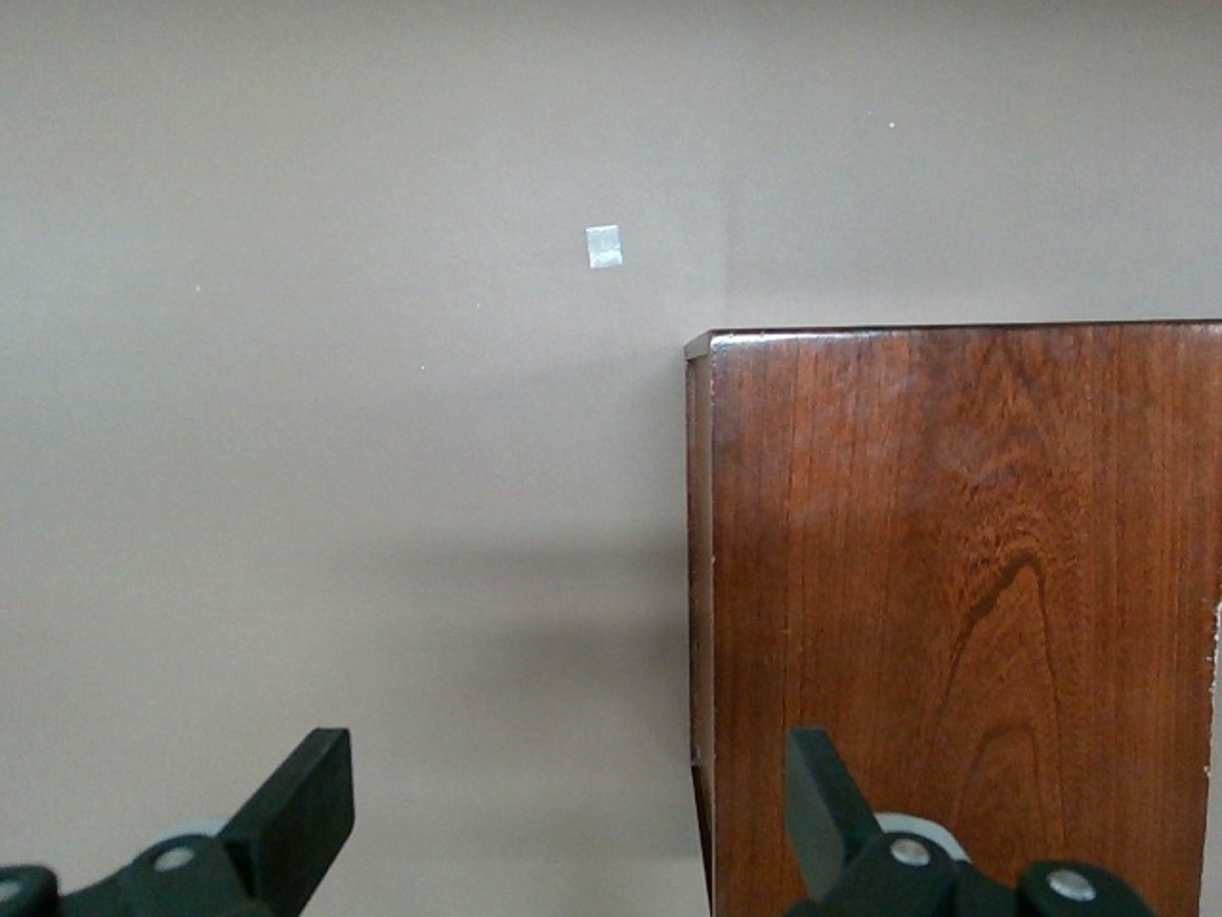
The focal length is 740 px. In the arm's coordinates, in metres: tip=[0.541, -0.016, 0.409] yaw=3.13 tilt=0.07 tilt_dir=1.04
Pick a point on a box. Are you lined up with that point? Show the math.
Box: at (955, 612)
Where the gripper would land: (621, 469)
Offset right in the image ≈ 0.173 m
Offset up in the image ≈ -0.043 m
Image right, in the arm's axes = (cos(yaw), sin(yaw)) = (cos(3.13), sin(3.13)) = (-1.000, 0.012)
Image up, in the arm's axes = (-sin(yaw), cos(yaw)) = (-0.012, -1.000)
Move = offset right × image right + offset up × image up = 0.173 × (-1.000, 0.012) + (-0.043) × (-0.012, -1.000) = (-0.172, 0.045) m
Target = tip + move = (0.541, -0.016) + (-0.172, 0.045) = (0.369, 0.029) m
Distance to move = √((-0.172)² + 0.045²) = 0.178 m
Lined up (within 0.02 m)? 0.178 ≥ 0.02, so no
